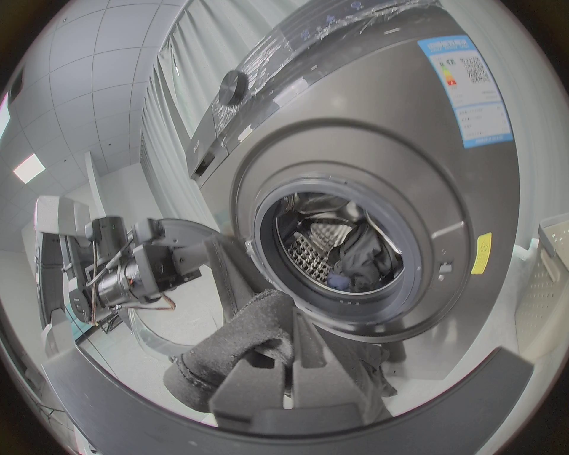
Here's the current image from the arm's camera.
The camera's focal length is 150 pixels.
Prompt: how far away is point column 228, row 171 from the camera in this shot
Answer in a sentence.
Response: In camera coordinates, point column 228, row 171 has a depth of 28.6 centimeters.

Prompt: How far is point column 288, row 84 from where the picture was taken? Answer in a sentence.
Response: The picture puts point column 288, row 84 at a depth of 14.3 centimeters.

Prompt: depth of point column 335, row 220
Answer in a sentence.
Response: In camera coordinates, point column 335, row 220 has a depth of 52.8 centimeters.

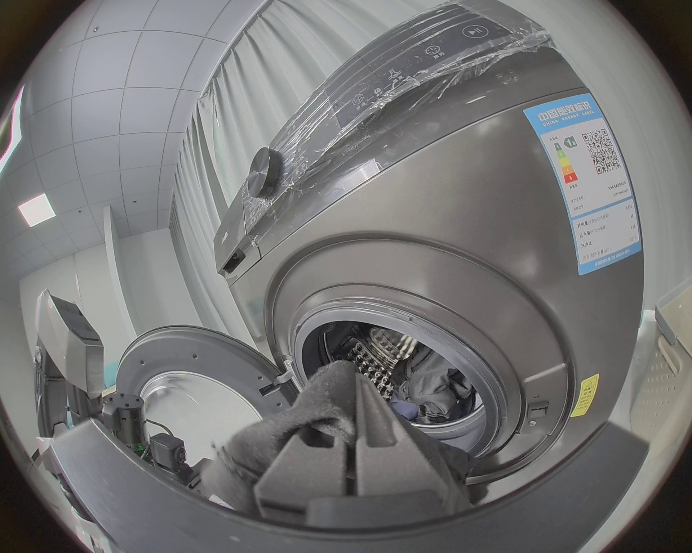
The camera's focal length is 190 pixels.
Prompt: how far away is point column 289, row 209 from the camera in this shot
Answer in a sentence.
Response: In camera coordinates, point column 289, row 209 has a depth of 19.3 centimeters.

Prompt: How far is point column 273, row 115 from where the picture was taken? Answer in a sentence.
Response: The picture puts point column 273, row 115 at a depth of 79.9 centimeters.

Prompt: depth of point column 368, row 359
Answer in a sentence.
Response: In camera coordinates, point column 368, row 359 has a depth of 55.7 centimeters.

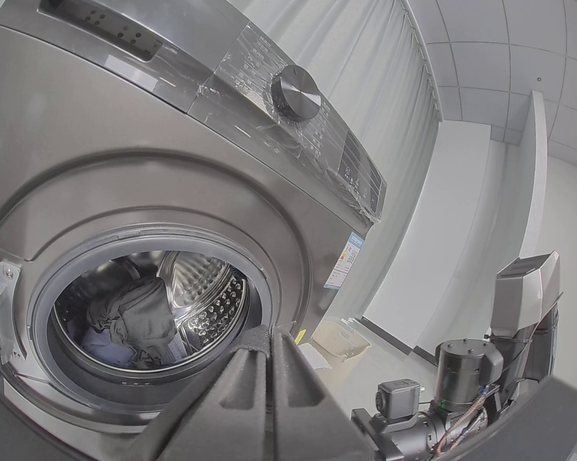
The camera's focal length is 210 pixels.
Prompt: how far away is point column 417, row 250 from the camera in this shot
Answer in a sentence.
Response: In camera coordinates, point column 417, row 250 has a depth of 216.3 centimeters.

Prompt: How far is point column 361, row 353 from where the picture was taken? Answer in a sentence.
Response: The picture puts point column 361, row 353 at a depth of 81.6 centimeters.

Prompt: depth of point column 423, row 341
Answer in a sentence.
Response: In camera coordinates, point column 423, row 341 has a depth of 192.0 centimeters.

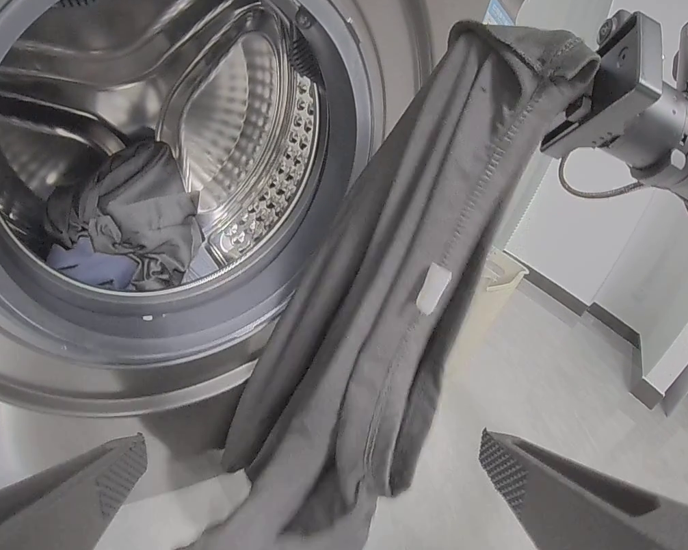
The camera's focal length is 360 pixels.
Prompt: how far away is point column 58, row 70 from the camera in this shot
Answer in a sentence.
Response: In camera coordinates, point column 58, row 70 has a depth of 30.4 centimeters.

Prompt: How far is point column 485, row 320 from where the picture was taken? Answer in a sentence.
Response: The picture puts point column 485, row 320 at a depth of 93.2 centimeters.

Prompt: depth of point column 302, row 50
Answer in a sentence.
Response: In camera coordinates, point column 302, row 50 has a depth of 26.2 centimeters.

